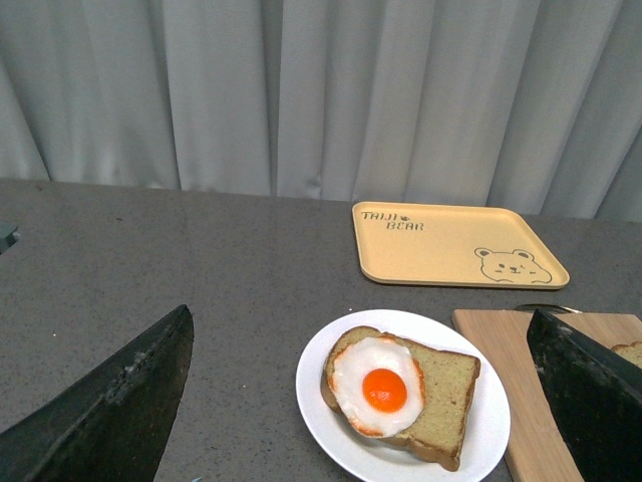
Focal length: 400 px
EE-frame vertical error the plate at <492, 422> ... 24.9 centimetres down
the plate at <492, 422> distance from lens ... 35.8 centimetres
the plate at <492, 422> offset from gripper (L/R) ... 14.5 centimetres to the right
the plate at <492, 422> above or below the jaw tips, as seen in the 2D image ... below
